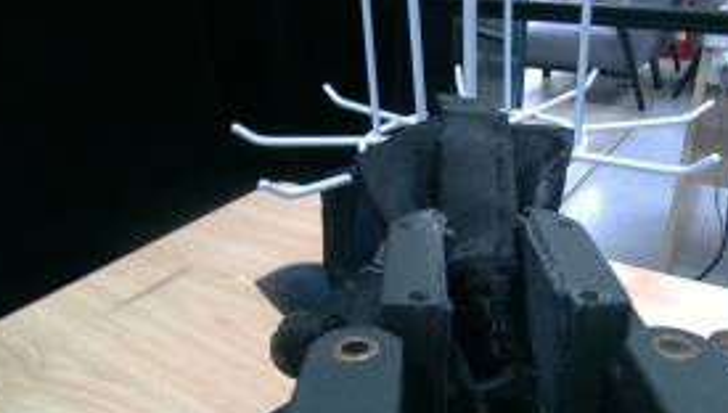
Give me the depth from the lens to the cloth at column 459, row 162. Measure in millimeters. 110 mm
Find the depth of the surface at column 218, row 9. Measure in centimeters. 141.5 cm
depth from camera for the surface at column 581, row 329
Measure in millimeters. 71 mm
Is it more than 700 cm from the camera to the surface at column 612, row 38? no
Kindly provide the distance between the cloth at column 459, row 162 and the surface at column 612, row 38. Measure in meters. 3.357 m
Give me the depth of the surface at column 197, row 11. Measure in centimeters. 137.9 cm
